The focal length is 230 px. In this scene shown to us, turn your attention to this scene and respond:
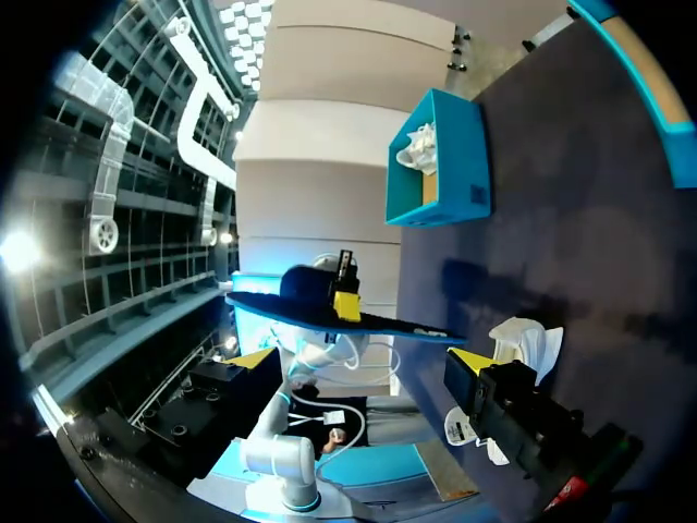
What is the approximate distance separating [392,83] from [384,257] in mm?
1647

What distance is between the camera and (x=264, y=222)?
5.947 feet

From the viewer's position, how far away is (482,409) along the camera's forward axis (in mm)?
66

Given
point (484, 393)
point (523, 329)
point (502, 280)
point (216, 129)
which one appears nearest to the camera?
point (484, 393)

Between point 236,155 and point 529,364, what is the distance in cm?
197.7

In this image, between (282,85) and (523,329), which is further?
(282,85)

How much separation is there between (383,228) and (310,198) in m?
0.689

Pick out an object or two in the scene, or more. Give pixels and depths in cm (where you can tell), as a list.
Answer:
- shoe [528, 343]: 24.5 cm
- insole [328, 316]

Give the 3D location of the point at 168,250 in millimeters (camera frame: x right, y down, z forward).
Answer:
(-4640, -430, 3966)

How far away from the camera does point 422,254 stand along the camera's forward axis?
0.797 meters

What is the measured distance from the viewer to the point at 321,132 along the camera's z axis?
160.9 centimetres

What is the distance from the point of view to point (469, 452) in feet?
1.268

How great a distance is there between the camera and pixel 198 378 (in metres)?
0.062

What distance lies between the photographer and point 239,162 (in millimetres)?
1468

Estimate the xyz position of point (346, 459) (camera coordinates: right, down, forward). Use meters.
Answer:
(-0.186, 2.099, 1.869)

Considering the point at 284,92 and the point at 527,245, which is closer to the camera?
the point at 527,245

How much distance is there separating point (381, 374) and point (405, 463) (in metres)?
1.181

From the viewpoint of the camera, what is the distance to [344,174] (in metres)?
1.660
